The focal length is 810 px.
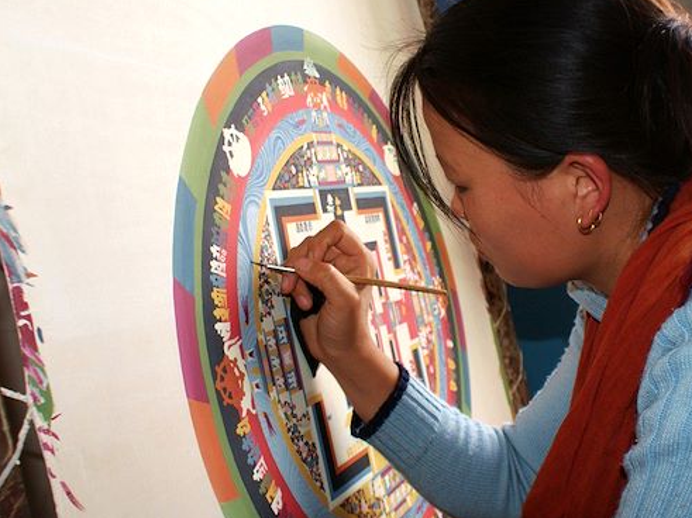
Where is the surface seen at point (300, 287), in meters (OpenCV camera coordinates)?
(-0.05, 0.03, 0.87)

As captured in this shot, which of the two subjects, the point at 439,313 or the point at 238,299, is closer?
the point at 238,299

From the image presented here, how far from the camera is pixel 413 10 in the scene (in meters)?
1.26

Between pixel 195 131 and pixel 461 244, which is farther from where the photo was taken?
pixel 461 244

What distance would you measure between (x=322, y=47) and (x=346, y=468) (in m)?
0.50

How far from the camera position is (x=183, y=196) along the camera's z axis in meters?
0.72

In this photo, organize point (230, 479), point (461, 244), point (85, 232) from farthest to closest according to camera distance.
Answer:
point (461, 244)
point (230, 479)
point (85, 232)

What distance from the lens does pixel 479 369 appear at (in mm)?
1284

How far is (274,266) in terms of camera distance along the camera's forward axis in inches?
33.0

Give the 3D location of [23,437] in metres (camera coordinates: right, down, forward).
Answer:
(-0.20, 0.11, 0.54)

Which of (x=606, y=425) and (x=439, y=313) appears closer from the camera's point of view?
(x=606, y=425)

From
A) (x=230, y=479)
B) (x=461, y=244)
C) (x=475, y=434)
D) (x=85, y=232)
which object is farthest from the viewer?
(x=461, y=244)

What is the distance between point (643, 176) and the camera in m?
0.78

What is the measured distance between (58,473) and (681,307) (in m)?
0.46

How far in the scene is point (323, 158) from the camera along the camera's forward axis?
0.96 meters

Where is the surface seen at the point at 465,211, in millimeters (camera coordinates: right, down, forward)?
(127, -50, 849)

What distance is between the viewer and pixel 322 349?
890mm

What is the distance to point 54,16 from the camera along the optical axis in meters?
0.61

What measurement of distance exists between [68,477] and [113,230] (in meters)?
0.18

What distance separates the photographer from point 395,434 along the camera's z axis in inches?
37.4

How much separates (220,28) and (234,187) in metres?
0.16

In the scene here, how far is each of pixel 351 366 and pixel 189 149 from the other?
32cm

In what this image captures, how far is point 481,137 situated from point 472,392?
0.57 m
